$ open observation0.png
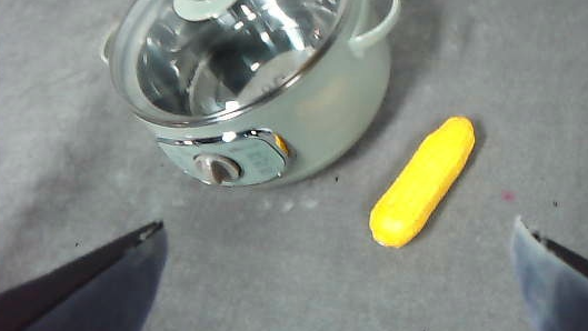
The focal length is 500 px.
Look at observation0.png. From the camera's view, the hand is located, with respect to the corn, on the left.
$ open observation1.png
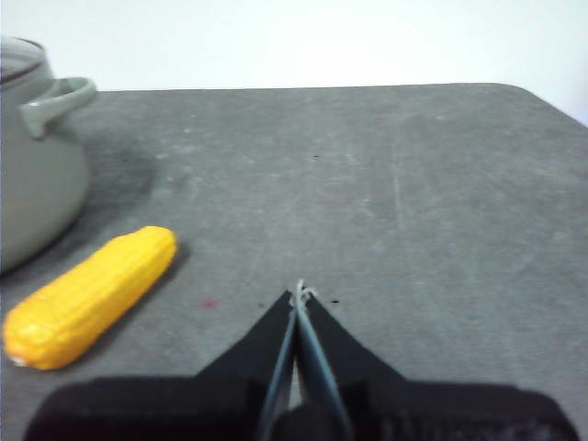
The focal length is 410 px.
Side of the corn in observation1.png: left.
